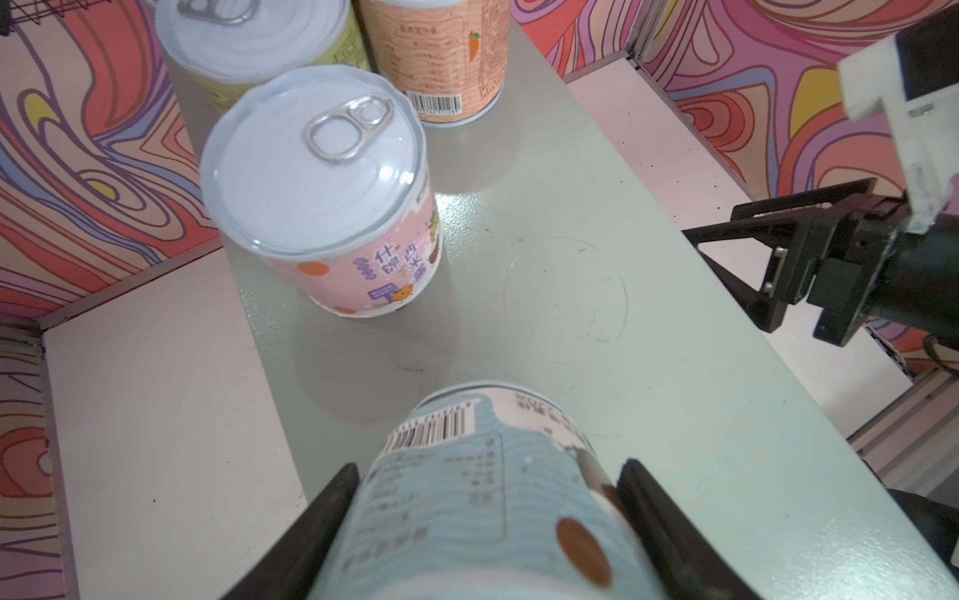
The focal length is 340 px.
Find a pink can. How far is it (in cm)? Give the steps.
Pixel: (317, 190)
Edge pixels: (274, 268), (403, 95)
Apparent span = sqrt((403 - 274)**2 + (268 - 95)**2) = 216 px
Actual span ~ 7.4 cm
Depth = focal length * actual span / apparent span = 340 * 7.4 / 216 = 11.6 cm
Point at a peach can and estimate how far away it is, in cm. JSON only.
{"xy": [437, 42], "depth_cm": 15.2}
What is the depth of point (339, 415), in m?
0.147
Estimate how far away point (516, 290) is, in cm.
16.6
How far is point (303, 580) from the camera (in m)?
0.067
